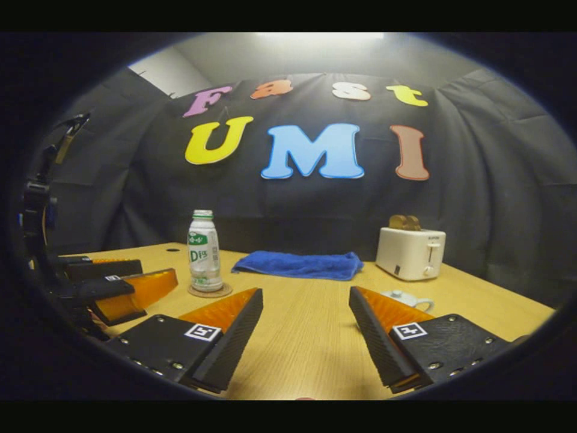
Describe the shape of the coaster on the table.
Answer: The coaster is round and flat.
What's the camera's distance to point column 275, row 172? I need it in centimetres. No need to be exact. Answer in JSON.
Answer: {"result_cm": 69}
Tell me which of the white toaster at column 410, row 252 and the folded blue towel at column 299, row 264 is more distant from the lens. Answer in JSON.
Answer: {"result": "folded blue towel"}
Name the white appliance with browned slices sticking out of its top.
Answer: It is a toaster.
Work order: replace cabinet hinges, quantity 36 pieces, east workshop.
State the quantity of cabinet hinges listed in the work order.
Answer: The work order lists 36 pieces.
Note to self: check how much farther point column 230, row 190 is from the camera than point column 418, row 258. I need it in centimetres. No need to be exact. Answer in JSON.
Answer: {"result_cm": 35}
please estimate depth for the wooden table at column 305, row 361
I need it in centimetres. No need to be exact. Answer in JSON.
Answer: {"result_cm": 14}
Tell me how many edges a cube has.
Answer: Twelve edges
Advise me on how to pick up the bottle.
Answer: Grip it around the middle with gentle pressure and keep it upright as you lift.
